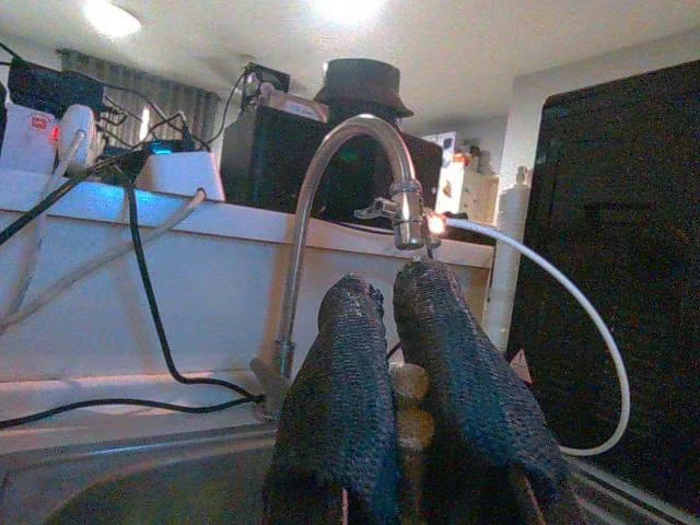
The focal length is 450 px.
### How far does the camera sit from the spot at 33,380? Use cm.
The spot at 33,380 sits about 43.5 centimetres away.

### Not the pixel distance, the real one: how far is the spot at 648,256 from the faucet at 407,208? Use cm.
The distance is about 30.5 centimetres.

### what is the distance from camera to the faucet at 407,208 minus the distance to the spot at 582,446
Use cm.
That's about -17.3 centimetres.

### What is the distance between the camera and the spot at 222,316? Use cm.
The camera is 52.1 centimetres from the spot at 222,316.

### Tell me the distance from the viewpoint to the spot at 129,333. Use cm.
47.1 centimetres from the camera.

